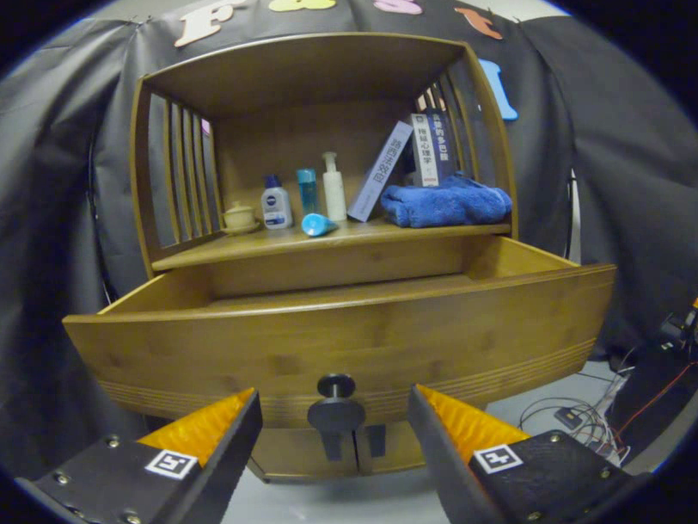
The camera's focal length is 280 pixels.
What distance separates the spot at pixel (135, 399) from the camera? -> In camera coordinates, the spot at pixel (135, 399) has a depth of 15.4 cm.
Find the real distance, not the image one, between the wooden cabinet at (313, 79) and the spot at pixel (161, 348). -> The Euclidean distance from the wooden cabinet at (313, 79) to the spot at pixel (161, 348) measures 62.2 cm.
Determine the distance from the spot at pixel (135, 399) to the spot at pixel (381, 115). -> The distance of the spot at pixel (135, 399) from the spot at pixel (381, 115) is about 76.8 cm.
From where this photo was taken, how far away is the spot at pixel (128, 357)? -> From where the picture was taken, the spot at pixel (128, 357) is about 14.6 cm away.
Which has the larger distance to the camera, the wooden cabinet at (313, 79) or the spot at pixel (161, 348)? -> Between the spot at pixel (161, 348) and the wooden cabinet at (313, 79), the one that lies farther from the camera is the wooden cabinet at (313, 79).
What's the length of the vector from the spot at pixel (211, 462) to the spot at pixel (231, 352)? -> The Euclidean distance from the spot at pixel (211, 462) to the spot at pixel (231, 352) measures 8.7 cm.
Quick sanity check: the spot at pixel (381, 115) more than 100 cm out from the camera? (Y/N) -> N
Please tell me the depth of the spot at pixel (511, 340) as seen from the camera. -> The z-distance from the camera to the spot at pixel (511, 340) is 15.7 cm.
